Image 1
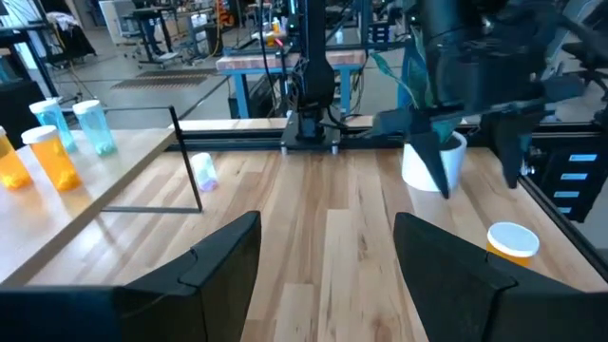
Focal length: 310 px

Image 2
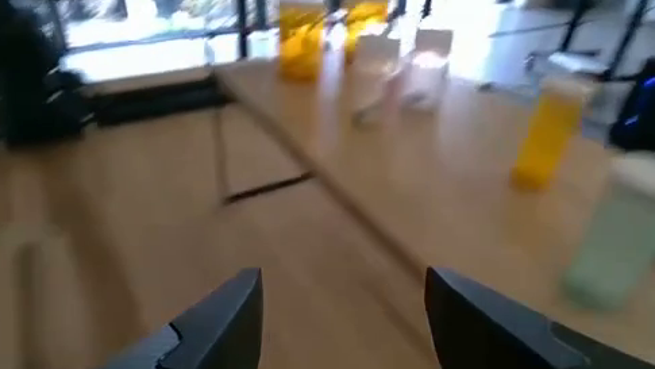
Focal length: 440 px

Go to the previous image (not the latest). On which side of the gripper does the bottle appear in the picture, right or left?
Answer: left
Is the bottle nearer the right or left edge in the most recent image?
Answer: right
